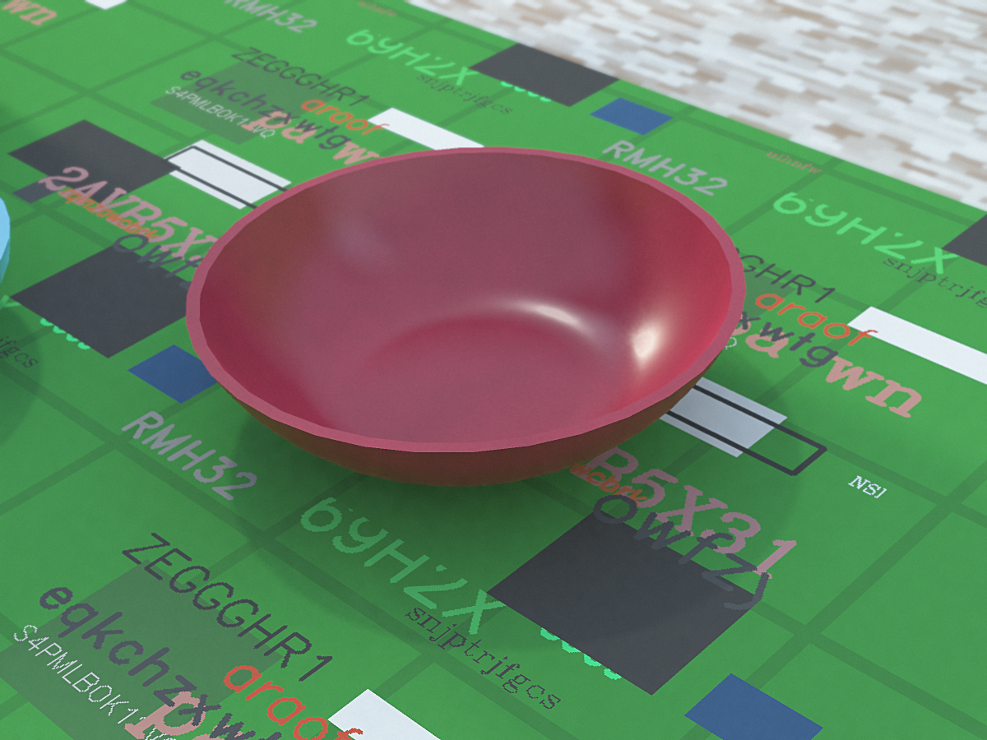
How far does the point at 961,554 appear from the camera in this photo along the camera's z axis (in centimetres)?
35.4

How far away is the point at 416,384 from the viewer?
40.3cm

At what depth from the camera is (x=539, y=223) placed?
0.43 metres

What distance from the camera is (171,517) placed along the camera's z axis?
0.37 m

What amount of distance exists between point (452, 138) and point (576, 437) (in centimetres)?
19.0

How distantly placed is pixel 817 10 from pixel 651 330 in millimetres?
1908

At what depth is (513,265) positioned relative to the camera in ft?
1.42

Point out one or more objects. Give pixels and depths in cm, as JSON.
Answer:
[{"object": "bowl", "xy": [466, 312], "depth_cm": 42.7}]

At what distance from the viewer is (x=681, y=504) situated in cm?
37.0

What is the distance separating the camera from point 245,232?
16.12 inches

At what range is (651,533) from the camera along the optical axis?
36.3 centimetres

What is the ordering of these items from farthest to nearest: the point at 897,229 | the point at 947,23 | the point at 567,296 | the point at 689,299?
the point at 947,23, the point at 897,229, the point at 567,296, the point at 689,299

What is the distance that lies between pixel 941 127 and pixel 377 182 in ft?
5.33

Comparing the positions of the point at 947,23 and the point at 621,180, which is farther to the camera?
the point at 947,23

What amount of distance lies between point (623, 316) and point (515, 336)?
2.7 centimetres

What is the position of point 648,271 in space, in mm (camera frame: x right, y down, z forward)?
(37, -24, 414)

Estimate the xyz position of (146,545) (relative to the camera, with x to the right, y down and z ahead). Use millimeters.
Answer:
(-74, 37, 367)

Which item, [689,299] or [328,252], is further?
[328,252]
